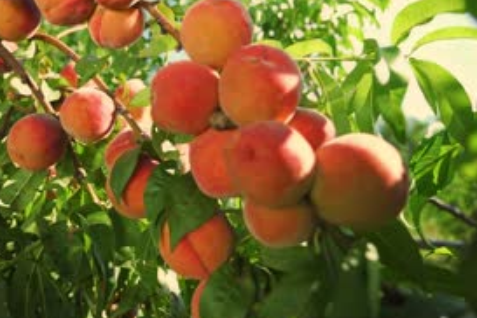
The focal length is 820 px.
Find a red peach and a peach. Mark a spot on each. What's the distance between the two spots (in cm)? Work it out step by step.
Red peach: pixel (215, 30), depth ≈ 69.0 cm
Peach: pixel (359, 182), depth ≈ 56.5 cm
Difference across the image ≈ 14.5 cm
Depth difference = 69.0 − 56.5 = 12.5 cm
Total distance = √(difference across the image² + depth difference²) = √(14.5² + 12.5²) = 19.1 cm
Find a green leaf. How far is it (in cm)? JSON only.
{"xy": [455, 35], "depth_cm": 69.2}
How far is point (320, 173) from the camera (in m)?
0.593
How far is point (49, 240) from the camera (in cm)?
73.7
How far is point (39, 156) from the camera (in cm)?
85.1
